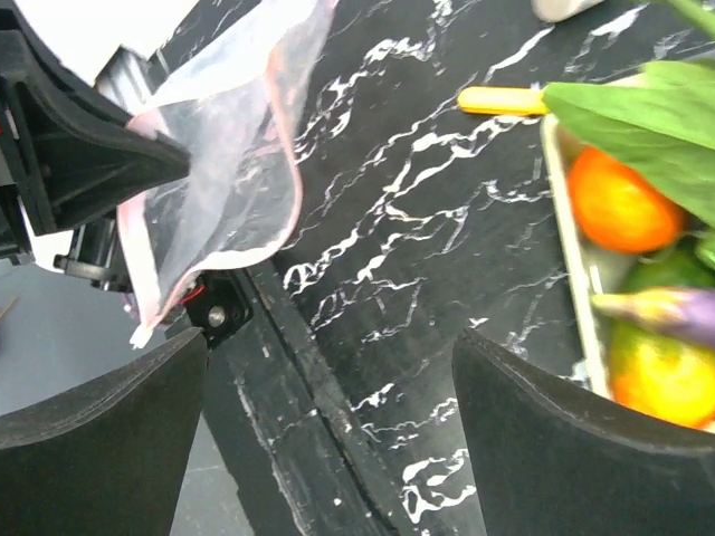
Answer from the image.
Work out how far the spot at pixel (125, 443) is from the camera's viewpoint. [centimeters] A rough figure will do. Looks like 9 cm.
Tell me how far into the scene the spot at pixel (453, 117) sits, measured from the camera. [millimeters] Its depth is about 415 mm.
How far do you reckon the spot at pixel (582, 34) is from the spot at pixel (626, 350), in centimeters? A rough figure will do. Looks like 24 cm.
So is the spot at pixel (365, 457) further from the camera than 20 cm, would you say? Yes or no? yes
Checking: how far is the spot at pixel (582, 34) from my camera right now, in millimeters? 377 mm, roughly.
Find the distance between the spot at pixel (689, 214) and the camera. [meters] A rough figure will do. That's 0.28 m.
